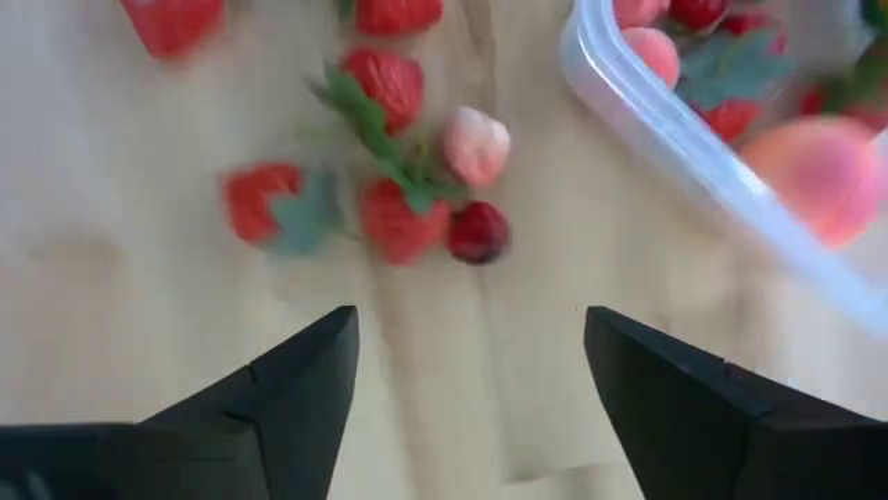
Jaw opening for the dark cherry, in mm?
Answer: 23 mm
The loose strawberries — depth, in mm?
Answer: 157 mm
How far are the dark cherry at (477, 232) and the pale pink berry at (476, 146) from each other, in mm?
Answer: 32 mm
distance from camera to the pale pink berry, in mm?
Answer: 164 mm
